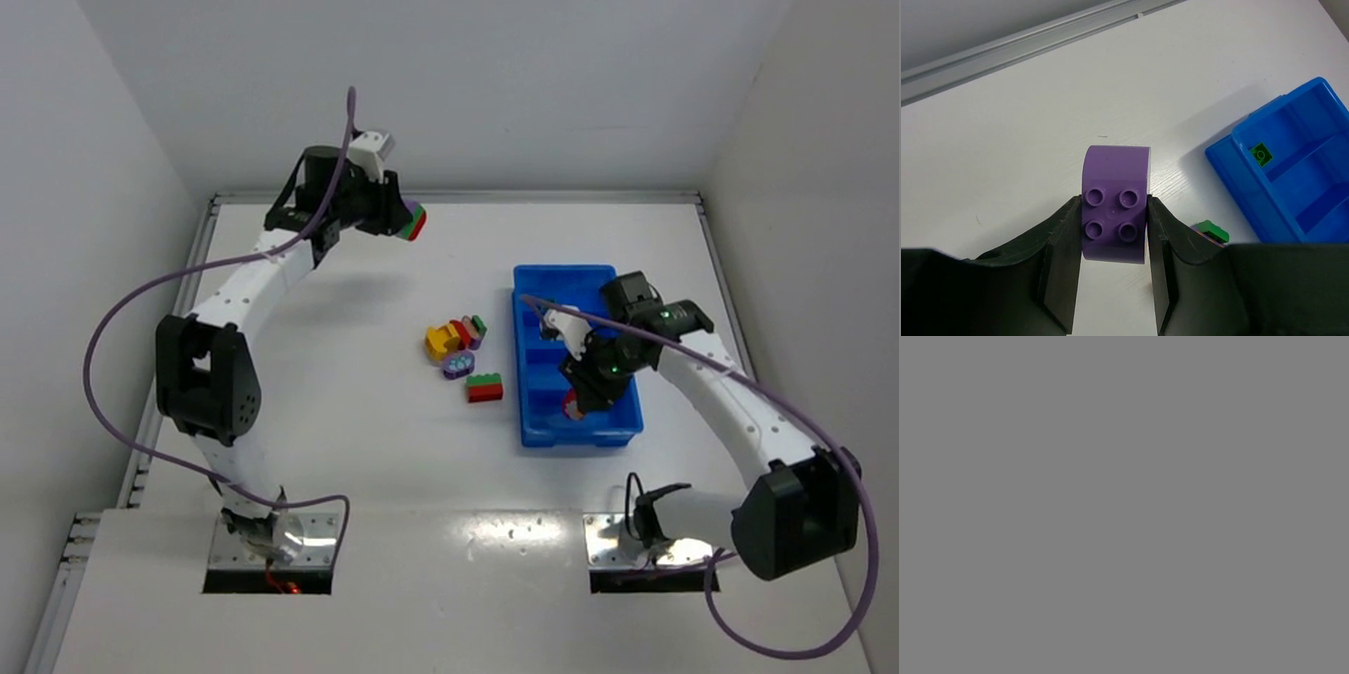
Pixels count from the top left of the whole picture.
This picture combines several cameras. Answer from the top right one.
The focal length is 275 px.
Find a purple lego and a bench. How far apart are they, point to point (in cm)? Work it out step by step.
Purple lego: at (1116, 175), depth ≈ 13.1 cm
Bench: at (1006, 140), depth ≈ 36.4 cm
Difference across the image ≈ 16.1 cm
Depth difference = 36.4 - 13.1 = 23.3 cm
Straight-line distance = sqrt(difference across the image^2 + depth difference^2) = sqrt(16.1^2 + 23.3^2) = 28.3 cm
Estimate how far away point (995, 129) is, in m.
0.36
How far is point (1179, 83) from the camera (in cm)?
44.7
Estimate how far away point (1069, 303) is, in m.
0.11
